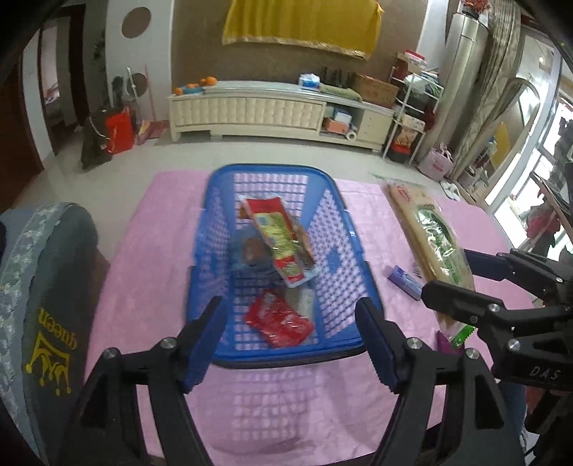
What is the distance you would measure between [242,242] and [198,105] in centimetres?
138.9

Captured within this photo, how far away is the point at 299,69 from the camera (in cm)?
133.6

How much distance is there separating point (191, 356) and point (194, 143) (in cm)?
162.7

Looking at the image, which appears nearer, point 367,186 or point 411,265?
point 411,265

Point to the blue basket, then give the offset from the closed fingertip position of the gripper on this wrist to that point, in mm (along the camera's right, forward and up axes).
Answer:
(353, 258), offset (70, 104, 15)

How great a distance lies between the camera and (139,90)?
116.2cm

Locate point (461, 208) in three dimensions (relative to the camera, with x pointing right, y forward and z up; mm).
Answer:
(596, 584, 111)

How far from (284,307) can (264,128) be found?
1.441 metres

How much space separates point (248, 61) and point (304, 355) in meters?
1.853

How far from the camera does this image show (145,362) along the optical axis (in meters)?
0.060

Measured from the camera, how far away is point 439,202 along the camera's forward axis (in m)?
0.572

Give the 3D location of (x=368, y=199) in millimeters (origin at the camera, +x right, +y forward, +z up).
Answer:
(189, 501, 100)

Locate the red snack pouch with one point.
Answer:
(279, 323)

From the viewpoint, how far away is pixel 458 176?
5.383ft

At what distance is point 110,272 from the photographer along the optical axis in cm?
28.4

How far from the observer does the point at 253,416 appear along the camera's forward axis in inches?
7.89

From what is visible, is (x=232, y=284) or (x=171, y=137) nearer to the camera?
(x=232, y=284)

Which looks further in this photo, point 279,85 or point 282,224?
point 279,85

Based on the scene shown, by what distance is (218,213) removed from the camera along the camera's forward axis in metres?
0.287
